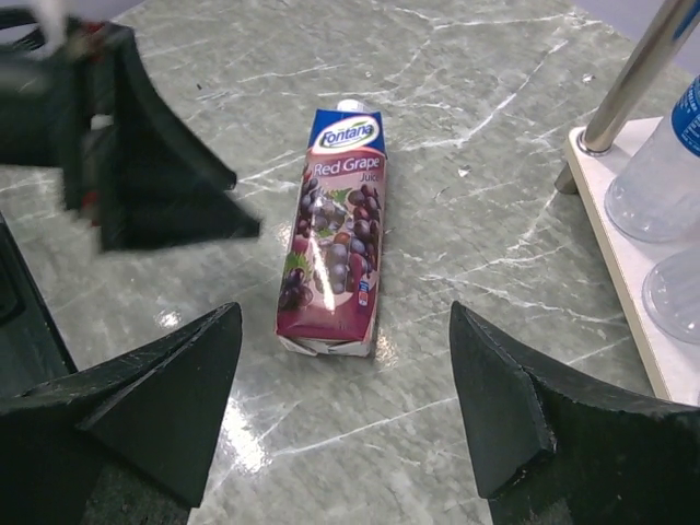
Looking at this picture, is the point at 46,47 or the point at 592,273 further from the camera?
the point at 592,273

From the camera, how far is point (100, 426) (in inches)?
2.78

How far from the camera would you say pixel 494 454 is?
0.315ft

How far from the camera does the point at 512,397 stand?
8.5cm

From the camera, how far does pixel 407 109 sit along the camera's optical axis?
0.49 m

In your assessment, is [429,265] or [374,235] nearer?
[374,235]

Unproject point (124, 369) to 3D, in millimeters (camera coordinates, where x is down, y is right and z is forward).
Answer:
(23, -48, 88)

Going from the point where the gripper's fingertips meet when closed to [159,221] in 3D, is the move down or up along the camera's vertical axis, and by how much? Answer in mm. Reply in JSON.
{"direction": "up", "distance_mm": 39}

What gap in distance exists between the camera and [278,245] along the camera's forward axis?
43.1cm

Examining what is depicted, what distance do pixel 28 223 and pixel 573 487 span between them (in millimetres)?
564

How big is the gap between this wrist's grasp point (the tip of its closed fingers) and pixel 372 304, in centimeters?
19.4

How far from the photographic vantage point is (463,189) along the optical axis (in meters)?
0.44

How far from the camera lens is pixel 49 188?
0.48 meters

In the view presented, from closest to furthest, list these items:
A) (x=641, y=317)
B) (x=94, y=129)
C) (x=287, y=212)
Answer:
(x=94, y=129) → (x=641, y=317) → (x=287, y=212)

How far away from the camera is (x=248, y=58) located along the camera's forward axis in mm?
543

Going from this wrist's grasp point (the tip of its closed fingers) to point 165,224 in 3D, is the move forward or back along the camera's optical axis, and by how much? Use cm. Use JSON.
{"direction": "forward", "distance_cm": 7.5}

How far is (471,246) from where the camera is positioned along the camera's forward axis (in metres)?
0.42

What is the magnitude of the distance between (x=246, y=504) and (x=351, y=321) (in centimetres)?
17.0

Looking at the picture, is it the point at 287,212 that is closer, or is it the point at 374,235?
the point at 374,235

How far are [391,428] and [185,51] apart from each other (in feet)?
1.72

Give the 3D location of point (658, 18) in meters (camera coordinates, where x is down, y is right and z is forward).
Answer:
(-0.154, 0.192, 0.271)

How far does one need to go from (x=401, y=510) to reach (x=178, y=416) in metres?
0.29

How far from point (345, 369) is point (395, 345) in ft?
0.16

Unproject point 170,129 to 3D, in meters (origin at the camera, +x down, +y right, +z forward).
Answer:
(-0.063, -0.091, 0.206)

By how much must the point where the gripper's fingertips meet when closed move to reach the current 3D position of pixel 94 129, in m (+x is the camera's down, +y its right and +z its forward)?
(-0.076, -0.110, 0.037)

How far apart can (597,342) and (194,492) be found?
36.2 centimetres

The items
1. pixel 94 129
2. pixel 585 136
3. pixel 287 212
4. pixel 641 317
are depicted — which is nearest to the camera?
pixel 94 129
